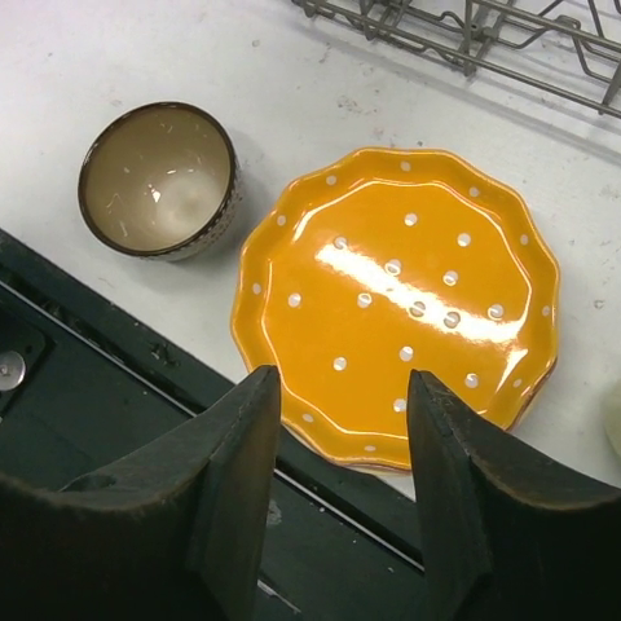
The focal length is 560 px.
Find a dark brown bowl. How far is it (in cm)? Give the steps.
Pixel: (161, 168)
Opposite edges: (151, 256), (166, 103)
Apparent size = sqrt((166 - 151)^2 + (256 - 103)^2) = 154 px
Real size ≈ 10.7 cm
Distance from the camera = focal length * real size / apparent size = 560 * 10.7 / 154 = 38.9 cm
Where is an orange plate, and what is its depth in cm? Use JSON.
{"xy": [400, 271], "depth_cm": 35.1}
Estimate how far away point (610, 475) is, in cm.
35.3
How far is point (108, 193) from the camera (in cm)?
39.7
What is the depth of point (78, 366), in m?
0.419
